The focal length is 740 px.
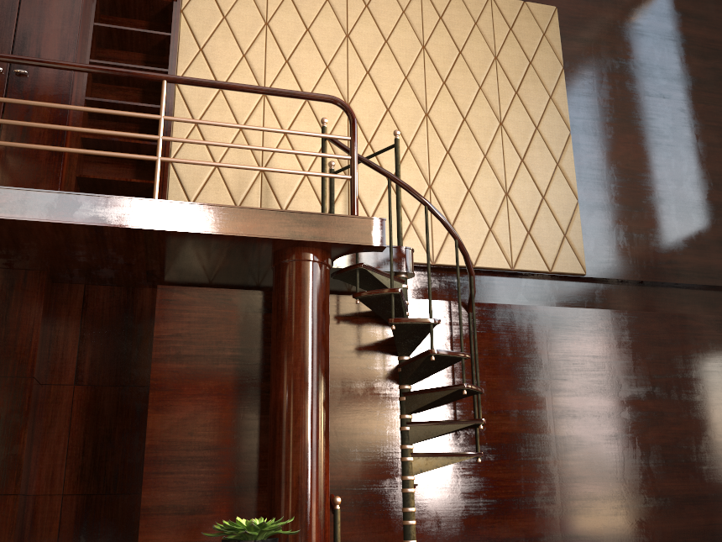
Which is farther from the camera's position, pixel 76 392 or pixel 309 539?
pixel 76 392

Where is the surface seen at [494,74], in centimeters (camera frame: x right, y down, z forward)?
(105, -154, 581)

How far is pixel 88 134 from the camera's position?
4888mm

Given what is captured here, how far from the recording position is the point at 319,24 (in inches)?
218

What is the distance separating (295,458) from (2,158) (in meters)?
2.37

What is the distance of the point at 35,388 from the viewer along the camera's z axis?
4186mm

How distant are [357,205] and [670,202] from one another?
312 cm

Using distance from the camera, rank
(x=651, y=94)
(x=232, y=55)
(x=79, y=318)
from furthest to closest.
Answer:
(x=651, y=94)
(x=232, y=55)
(x=79, y=318)

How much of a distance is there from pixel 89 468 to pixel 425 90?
3.47 metres

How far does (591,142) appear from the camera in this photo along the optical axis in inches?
232

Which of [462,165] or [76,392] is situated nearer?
[76,392]

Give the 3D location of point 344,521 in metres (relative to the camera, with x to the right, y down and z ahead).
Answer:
(-0.09, 1.33, 3.98)

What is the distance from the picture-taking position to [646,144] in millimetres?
6014

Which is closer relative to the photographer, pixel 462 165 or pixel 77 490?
pixel 77 490

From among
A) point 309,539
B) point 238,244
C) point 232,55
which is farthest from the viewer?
point 232,55

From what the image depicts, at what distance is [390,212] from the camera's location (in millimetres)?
4168

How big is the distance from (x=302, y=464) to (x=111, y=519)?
1.33 meters

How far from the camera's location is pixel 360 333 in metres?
4.32

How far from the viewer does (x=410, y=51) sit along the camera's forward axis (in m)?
5.67

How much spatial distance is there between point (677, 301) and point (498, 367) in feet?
6.86

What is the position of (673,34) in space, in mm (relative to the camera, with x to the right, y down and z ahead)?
(2756, -2079, 6459)

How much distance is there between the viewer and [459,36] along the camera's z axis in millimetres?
5833

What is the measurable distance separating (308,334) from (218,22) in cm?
269
